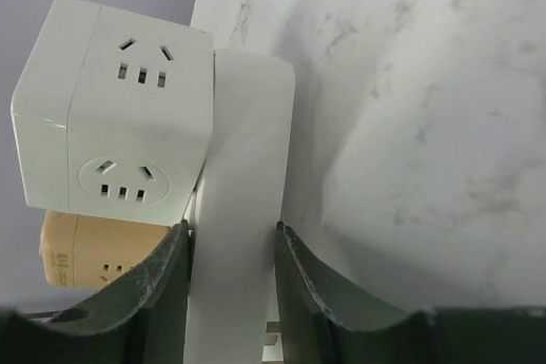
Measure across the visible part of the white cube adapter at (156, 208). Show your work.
Real size ≈ 9.2 cm
Opposite edges: (25, 192), (275, 223)
Size in pixels = √((275 - 25)² + (223 - 192)²) = 252 px
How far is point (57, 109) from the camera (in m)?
0.124
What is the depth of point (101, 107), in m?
0.127
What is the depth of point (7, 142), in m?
0.389
